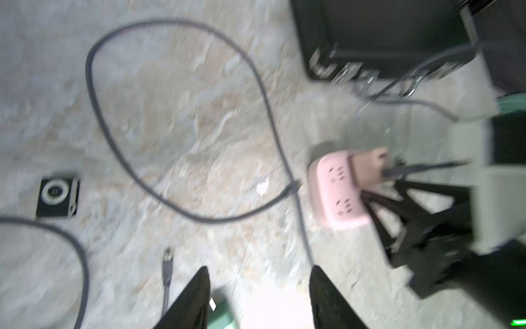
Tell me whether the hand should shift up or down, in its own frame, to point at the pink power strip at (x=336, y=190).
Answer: The gripper should go down.
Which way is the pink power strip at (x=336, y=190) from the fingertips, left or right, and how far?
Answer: Just about 10 centimeters to the right.
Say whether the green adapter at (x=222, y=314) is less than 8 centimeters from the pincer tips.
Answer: No.
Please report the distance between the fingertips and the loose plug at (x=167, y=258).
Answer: My estimate: 17 centimeters.
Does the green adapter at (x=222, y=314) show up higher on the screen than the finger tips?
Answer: No.
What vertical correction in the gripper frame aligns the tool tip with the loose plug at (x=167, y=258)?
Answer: It's 10 centimeters down.
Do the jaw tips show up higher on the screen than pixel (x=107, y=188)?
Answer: No.
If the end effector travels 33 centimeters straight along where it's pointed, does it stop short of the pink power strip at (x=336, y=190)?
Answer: No.
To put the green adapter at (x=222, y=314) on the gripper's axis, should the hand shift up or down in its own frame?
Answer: Shift down.
